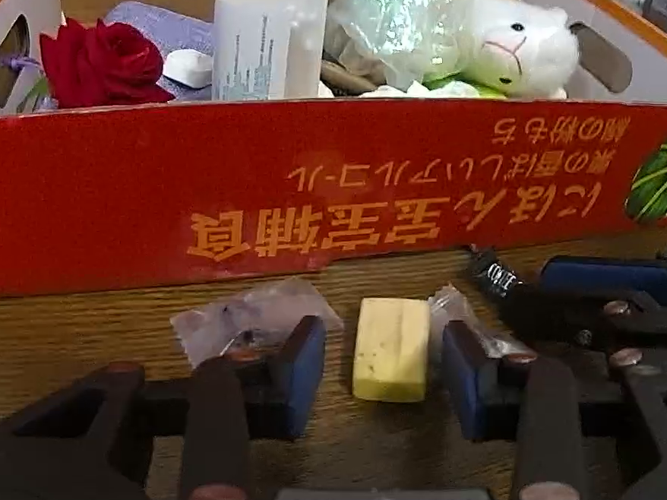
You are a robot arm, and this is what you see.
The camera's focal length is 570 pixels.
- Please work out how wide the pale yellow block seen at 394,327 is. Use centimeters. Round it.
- around 2 centimeters
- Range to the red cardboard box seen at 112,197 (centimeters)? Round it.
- around 15 centimeters
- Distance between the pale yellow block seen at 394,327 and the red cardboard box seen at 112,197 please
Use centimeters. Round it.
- around 9 centimeters
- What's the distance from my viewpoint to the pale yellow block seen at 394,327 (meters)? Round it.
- around 0.17 meters
